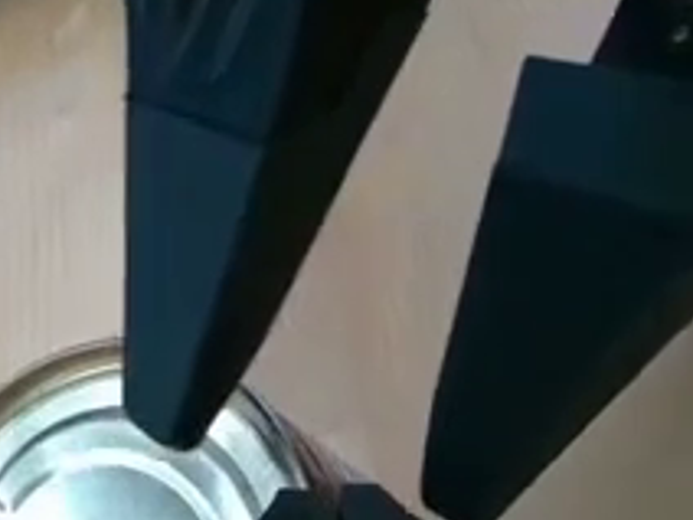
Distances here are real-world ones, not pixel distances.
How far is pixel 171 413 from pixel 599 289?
6.7cm

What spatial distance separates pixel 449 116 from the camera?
0.26m

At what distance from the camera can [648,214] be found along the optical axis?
14.9 cm

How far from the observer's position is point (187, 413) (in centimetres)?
10.7

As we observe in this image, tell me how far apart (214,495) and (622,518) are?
96 mm

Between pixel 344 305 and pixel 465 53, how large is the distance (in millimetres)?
76

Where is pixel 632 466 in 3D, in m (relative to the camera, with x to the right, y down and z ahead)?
(0.051, 0.037, 0.193)

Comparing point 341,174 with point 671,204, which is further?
point 671,204

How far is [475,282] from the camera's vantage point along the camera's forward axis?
0.524ft

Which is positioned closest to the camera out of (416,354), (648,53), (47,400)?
(47,400)

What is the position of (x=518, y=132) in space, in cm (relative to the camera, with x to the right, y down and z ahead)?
(2.5, -1.9, 16.7)

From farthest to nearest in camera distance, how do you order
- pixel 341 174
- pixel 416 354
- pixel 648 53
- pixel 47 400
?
1. pixel 416 354
2. pixel 648 53
3. pixel 47 400
4. pixel 341 174

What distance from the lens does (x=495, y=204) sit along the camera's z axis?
16.4cm

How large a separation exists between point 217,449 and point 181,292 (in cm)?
2.4

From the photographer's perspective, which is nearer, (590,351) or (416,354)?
(590,351)

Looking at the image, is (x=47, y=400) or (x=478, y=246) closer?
(x=47, y=400)

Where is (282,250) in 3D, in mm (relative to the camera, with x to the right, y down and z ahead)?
(-6, -1, 104)

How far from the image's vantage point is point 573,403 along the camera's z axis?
5.68 inches

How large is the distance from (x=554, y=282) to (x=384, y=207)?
0.10 meters

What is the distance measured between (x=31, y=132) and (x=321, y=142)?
8.80 inches

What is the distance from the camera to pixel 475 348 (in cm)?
15.5

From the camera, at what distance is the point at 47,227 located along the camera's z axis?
278mm

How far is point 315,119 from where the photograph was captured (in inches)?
3.95
